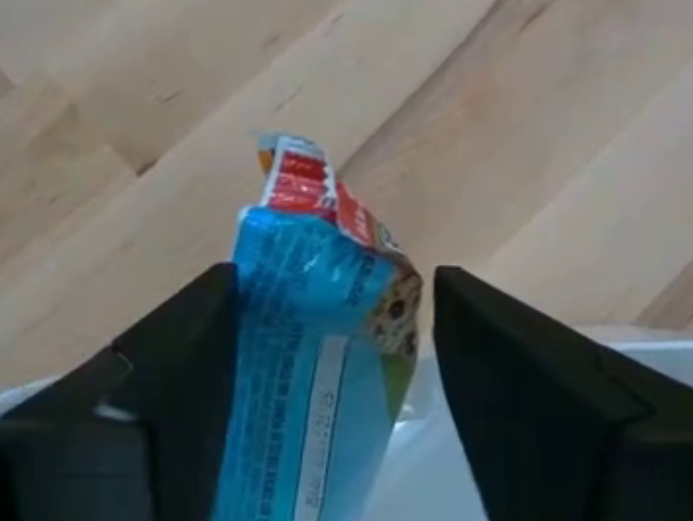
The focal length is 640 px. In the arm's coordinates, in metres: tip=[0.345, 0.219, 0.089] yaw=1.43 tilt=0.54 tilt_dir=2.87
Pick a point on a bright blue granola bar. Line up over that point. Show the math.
Bright blue granola bar: at (313, 337)
Spot straight below the gripper: (337, 291)
Gap right in the image ~ -0.005 m
Gap up in the image ~ -0.008 m
Image right, in the arm's axes = (cos(yaw), sin(yaw)) = (cos(1.43), sin(1.43)) = (0.140, 0.990)
Image up, in the arm's axes = (-sin(yaw), cos(yaw)) = (-0.990, 0.140)
Move = gap right * image right + gap up * image up = -0.005 * (0.140, 0.990) + (-0.008) * (-0.990, 0.140) = (0.007, -0.006) m
New position = tip + move = (0.345, 0.219) + (0.007, -0.006) = (0.352, 0.213) m
Length of the move = sqrt(0.007**2 + (-0.006)**2) = 0.009 m
Lined up already (within 0.02 m)? 0.009 < 0.02, so yes
